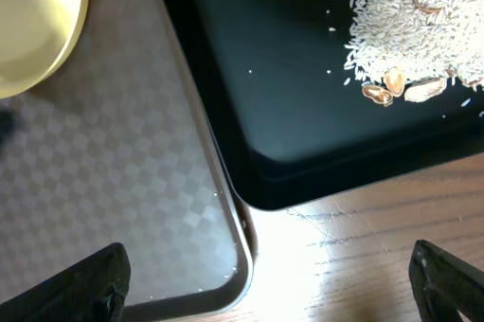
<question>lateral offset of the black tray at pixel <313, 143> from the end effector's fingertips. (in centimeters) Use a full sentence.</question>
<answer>The sideways correction needed to align the end effector with the black tray at pixel <313, 143> is 3.7 cm to the right.</answer>
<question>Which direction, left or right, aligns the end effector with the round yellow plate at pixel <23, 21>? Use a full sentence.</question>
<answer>With the gripper as reference, the round yellow plate at pixel <23, 21> sits to the left.</answer>
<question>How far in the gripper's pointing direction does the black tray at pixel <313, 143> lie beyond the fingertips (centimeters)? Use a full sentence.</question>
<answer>The black tray at pixel <313, 143> lies ahead of the gripper tips, along the gripper axis, by 14.3 cm.</answer>
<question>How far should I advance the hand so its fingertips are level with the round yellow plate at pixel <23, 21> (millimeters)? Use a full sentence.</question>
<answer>The axial distance from the jaws to the round yellow plate at pixel <23, 21> is 185 mm.</answer>
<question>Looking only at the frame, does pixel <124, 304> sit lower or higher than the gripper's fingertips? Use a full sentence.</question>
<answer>In the frame, pixel <124, 304> appears lower than the gripper's fingertips.</answer>
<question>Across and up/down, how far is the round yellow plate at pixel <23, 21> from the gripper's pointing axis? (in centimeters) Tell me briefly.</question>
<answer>Move 18.7 cm to the left and 6.9 cm up.</answer>
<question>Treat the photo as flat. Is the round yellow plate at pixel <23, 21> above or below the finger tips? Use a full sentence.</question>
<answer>The round yellow plate at pixel <23, 21> appears above the finger tips in the photo.</answer>
